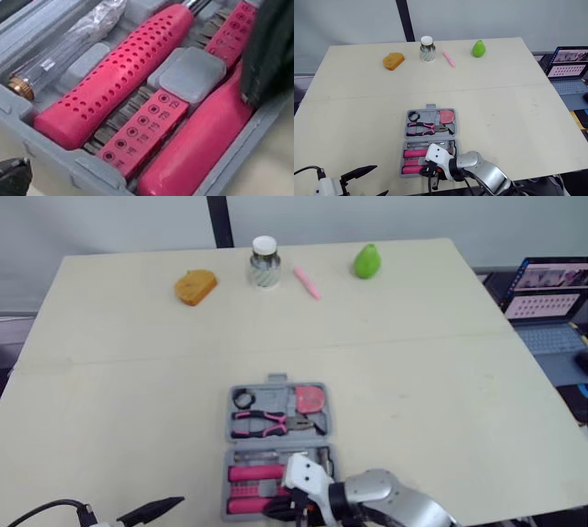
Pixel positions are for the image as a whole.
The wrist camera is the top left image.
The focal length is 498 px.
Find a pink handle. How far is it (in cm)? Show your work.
Location: (191, 138)
Edge pixels: (183, 124), (221, 155)
Size in the image = √((221 − 183)² + (155 − 124)²) = 49 px
Physical size ≈ 2.1 cm
Depth = focal length × physical size ÷ size in the image = 498 × 2.1 ÷ 49 = 21.3 cm
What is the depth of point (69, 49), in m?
0.24
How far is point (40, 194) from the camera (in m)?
0.20
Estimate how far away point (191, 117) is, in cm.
21.3
